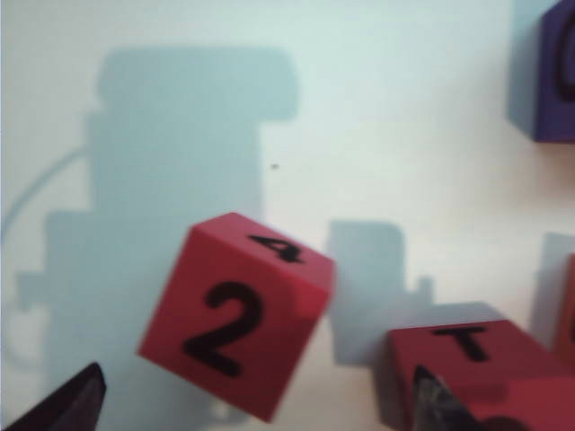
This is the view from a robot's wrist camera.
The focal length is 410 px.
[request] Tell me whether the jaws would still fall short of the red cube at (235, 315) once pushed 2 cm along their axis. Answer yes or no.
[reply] Yes
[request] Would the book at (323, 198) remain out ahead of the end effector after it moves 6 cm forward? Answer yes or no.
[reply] I can't answer that: there isn't a book in the photo.
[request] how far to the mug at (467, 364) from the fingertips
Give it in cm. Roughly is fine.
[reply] No mug in view, so I can't say.
